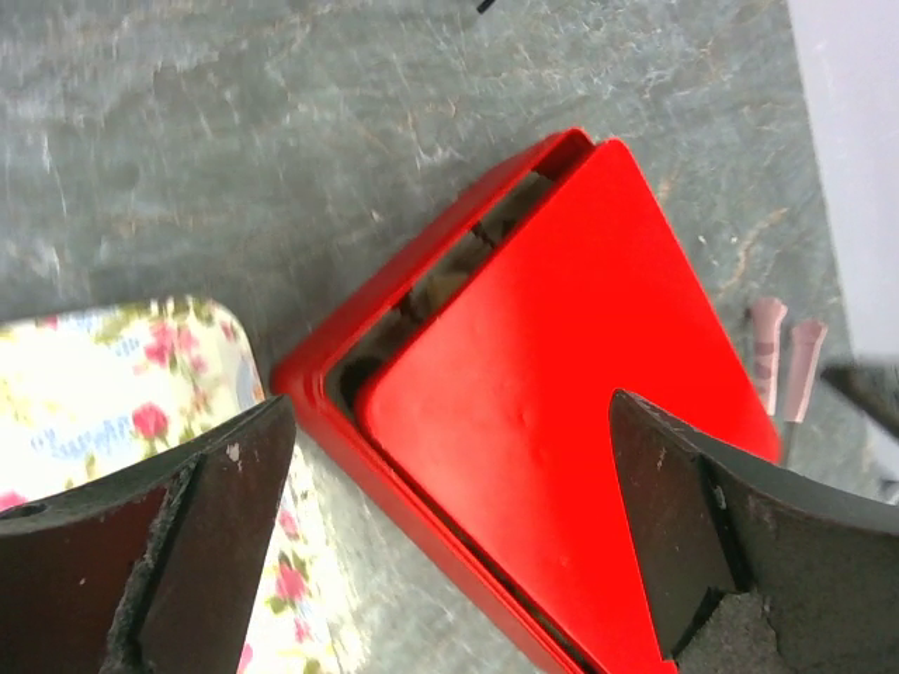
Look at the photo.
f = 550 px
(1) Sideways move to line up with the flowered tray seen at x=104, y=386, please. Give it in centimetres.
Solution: 13.9 cm left.
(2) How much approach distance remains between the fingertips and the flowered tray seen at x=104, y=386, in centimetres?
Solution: 4.3 cm.
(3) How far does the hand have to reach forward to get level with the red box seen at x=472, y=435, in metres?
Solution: 0.032 m.
